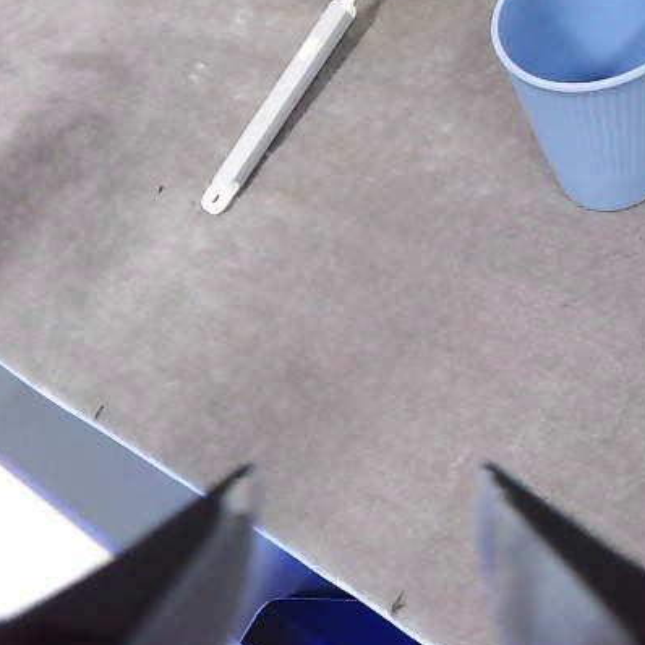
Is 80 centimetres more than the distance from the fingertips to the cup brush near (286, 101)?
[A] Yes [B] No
A

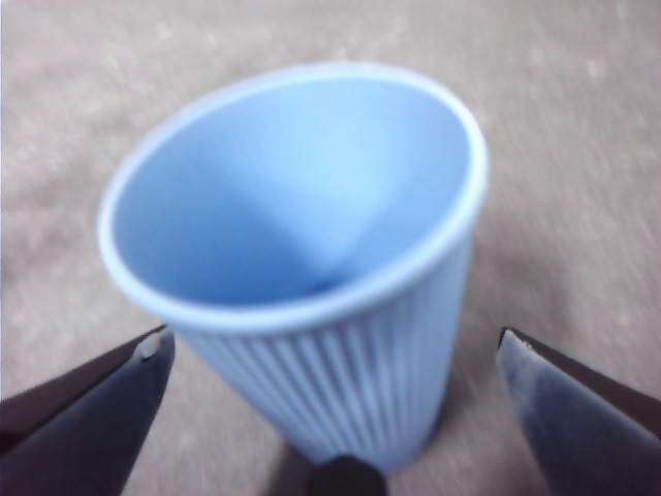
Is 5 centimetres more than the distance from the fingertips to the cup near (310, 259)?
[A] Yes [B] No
A

